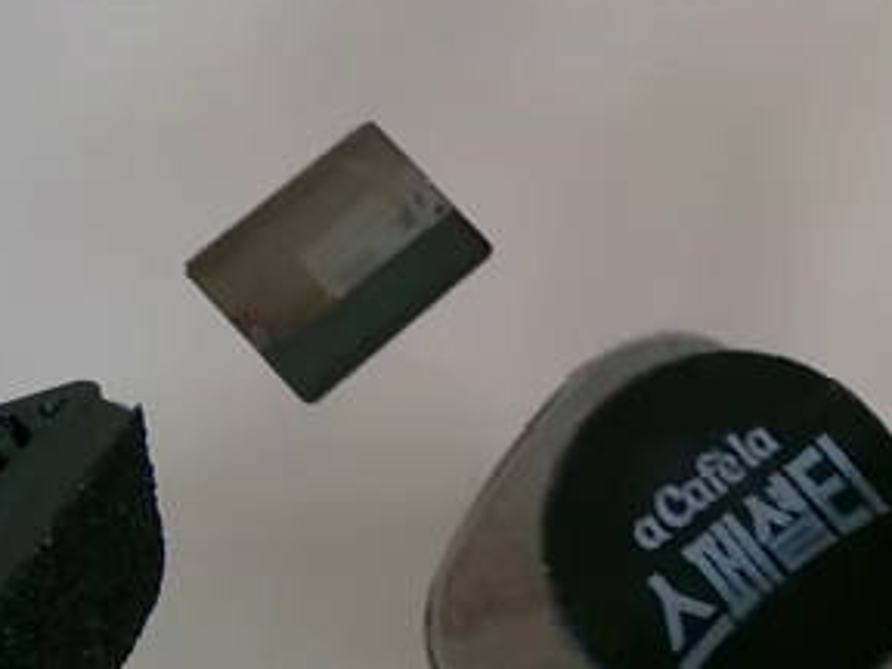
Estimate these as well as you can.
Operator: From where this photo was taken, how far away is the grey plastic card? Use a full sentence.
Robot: Judging by eye, the grey plastic card is 0.310 m from the camera.
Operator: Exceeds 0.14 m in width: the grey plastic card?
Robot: No
